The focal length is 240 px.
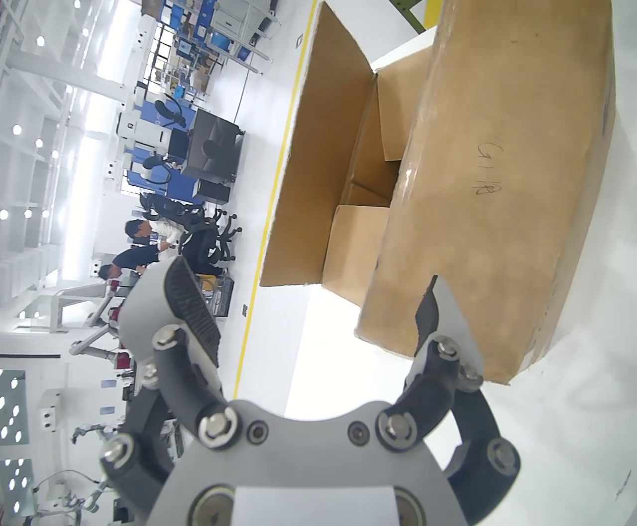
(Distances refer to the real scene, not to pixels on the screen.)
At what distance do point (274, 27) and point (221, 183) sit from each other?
221.6 centimetres

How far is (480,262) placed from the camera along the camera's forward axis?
15.7 cm

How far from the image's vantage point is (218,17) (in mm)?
2711

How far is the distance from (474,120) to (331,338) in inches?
18.99

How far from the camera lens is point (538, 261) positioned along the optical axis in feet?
0.483

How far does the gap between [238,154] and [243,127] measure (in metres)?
0.421

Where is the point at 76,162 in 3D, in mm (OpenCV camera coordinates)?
(-5506, -2431, 5188)

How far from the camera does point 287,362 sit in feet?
5.881

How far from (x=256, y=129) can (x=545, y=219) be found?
135.09 inches

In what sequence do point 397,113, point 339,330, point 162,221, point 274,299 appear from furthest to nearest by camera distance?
point 162,221 → point 274,299 → point 339,330 → point 397,113

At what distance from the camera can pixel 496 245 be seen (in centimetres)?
15.6

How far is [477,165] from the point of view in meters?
0.158

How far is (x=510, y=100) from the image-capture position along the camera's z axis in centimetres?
14.8

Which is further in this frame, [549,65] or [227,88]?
[227,88]

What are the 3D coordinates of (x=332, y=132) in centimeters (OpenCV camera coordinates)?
(2.7, -16.7, 29.4)

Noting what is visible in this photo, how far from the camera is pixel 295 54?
7.795 ft

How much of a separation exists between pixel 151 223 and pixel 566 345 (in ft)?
10.656

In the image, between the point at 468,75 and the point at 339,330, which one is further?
the point at 339,330

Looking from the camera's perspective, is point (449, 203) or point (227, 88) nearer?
point (449, 203)

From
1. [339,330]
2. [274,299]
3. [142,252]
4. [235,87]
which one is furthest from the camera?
[235,87]

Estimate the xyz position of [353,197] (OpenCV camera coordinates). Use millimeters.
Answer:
(61, -98, 338)

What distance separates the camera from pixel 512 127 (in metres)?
0.148

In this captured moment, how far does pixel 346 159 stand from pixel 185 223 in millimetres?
2835
